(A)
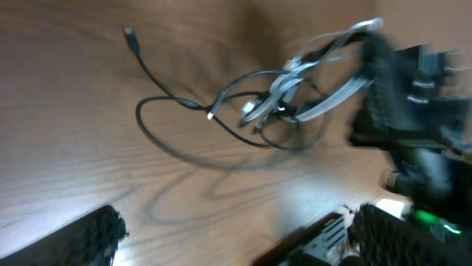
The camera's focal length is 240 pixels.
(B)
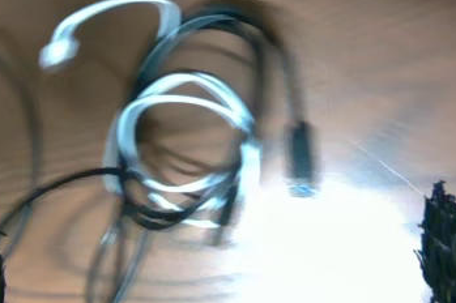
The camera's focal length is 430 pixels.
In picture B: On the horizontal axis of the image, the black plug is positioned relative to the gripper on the right.
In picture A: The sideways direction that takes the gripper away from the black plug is right.
